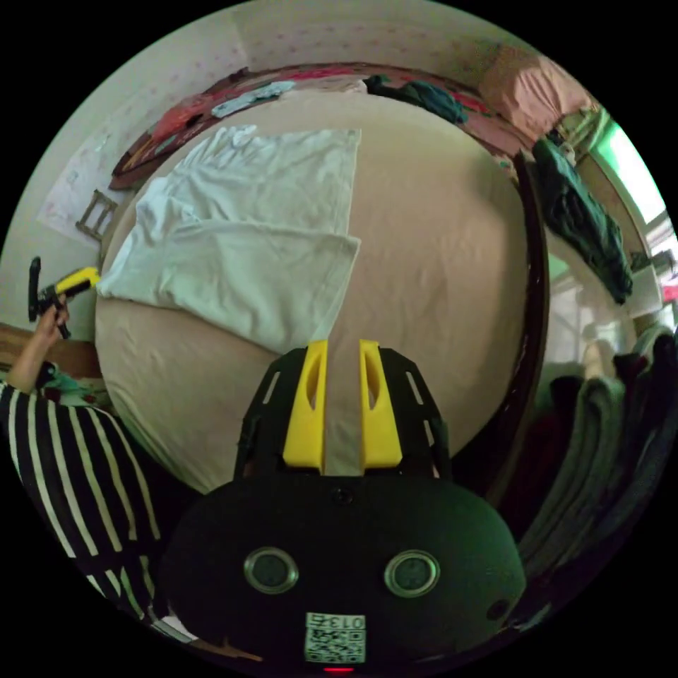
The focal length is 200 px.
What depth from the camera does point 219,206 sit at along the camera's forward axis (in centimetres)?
26.7

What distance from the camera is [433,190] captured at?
0.816 ft

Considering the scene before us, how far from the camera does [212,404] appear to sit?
236 mm

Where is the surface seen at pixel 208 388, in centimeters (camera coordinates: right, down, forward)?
(-18.7, 6.1, 23.8)

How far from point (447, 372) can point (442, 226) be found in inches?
8.31

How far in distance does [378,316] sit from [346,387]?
0.303 feet

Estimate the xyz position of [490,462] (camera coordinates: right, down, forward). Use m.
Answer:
(0.194, 0.154, 0.187)

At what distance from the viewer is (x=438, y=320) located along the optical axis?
22.9cm

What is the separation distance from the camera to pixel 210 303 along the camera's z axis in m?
0.246

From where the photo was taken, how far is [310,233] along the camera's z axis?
0.246m

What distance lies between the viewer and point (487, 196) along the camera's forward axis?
245mm

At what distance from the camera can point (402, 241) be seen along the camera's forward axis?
241 mm

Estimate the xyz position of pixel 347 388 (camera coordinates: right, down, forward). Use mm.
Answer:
(7, 50, 226)

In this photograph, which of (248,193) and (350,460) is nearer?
(350,460)

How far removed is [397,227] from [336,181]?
133 millimetres

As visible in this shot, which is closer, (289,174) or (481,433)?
(481,433)

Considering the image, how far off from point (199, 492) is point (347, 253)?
0.444m

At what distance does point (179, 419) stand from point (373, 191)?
1.544 feet

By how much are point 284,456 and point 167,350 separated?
326mm

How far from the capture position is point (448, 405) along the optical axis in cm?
21.9
